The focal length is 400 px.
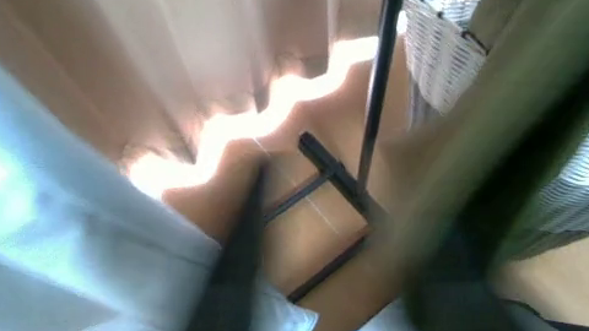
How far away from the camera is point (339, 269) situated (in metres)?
0.744

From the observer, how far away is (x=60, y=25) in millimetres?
482

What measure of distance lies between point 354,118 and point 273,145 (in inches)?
7.41

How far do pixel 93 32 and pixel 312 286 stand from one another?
533 mm

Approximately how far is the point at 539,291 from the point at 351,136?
18.37 inches

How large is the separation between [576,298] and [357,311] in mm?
410

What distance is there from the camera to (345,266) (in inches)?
29.34

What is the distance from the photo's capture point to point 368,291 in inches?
28.53

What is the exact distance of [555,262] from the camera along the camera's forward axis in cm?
75.1

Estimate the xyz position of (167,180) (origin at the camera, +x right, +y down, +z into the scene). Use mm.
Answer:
(-264, 32, 835)

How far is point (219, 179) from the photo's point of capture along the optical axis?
0.839m

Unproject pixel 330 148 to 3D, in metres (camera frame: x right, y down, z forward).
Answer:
(0.078, -0.036, 0.857)

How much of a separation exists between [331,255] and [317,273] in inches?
1.77

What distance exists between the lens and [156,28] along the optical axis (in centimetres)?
54.5

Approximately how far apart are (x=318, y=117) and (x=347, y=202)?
208 mm

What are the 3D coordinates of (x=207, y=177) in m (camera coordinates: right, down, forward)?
(-0.181, 0.024, 0.839)

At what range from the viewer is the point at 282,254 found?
770 millimetres

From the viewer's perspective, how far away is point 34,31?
475mm
